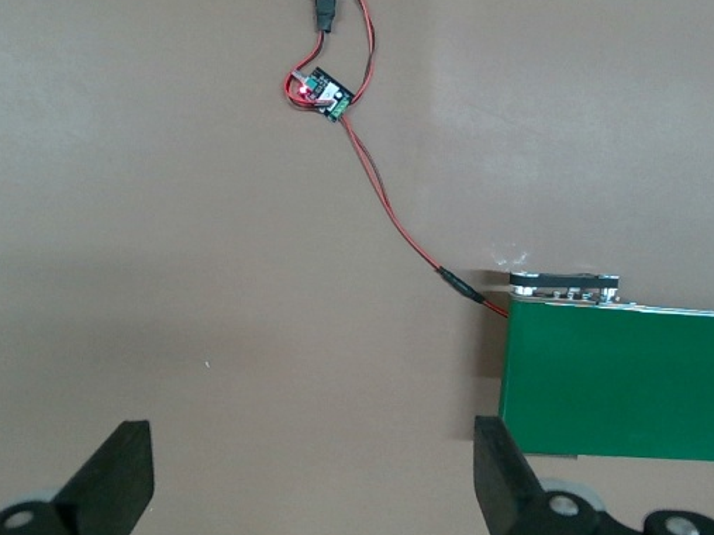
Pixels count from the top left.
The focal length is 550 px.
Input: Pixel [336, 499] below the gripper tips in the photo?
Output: yes
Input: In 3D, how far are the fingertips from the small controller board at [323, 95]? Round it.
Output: 17 inches
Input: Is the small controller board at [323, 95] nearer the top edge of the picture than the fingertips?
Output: yes
